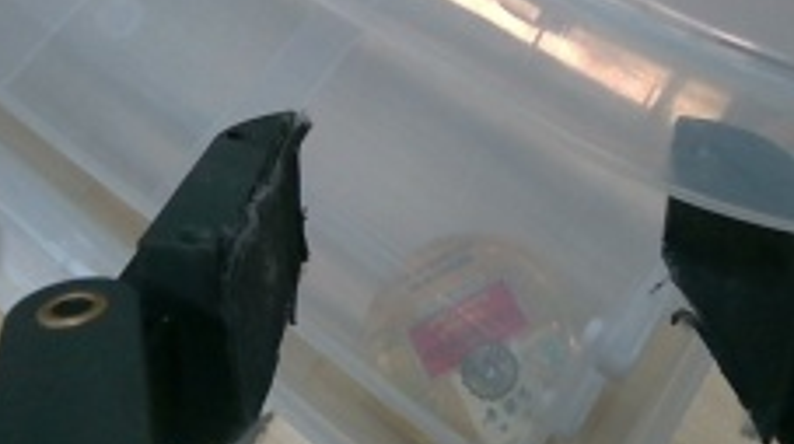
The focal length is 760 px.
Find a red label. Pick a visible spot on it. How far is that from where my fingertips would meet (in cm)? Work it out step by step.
Where the fingertips would meet: at (478, 169), depth ≈ 11.2 cm
Red label: at (484, 319), depth ≈ 26.6 cm
Ahead = object depth - fingertip depth = 26.6 - 11.2 = 15.4 cm
Right of the fingertips ≈ 1.4 cm
Down from the fingertips ≈ 6.2 cm
Total distance = √(ahead² + right² + down²) = √(15.4² + 1.4² + 6.2²) = 16.7 cm
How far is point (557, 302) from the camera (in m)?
0.27
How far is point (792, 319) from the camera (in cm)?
7.4
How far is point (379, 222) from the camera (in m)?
0.29
